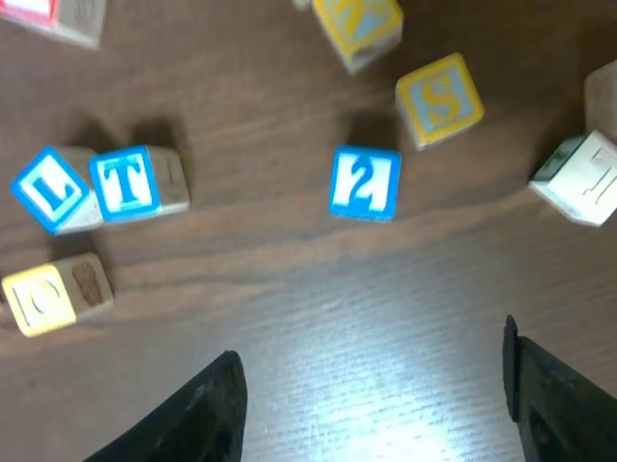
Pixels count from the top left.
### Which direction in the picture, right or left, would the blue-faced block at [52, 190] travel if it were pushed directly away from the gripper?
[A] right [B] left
B

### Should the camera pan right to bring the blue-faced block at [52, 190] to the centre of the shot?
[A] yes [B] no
B

